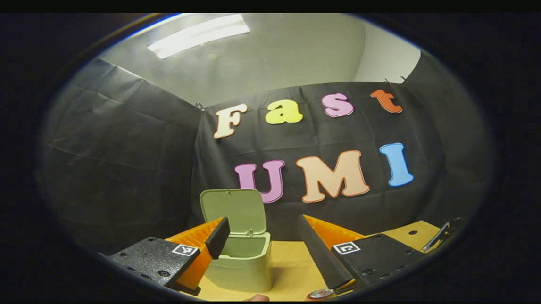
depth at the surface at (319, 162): 72.5 centimetres
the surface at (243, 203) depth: 38.1 centimetres
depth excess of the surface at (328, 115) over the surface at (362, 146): 12.9 centimetres
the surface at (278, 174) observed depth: 76.5 centimetres
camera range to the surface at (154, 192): 61.2 centimetres
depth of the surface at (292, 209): 71.6 centimetres
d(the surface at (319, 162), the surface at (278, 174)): 22.6 centimetres
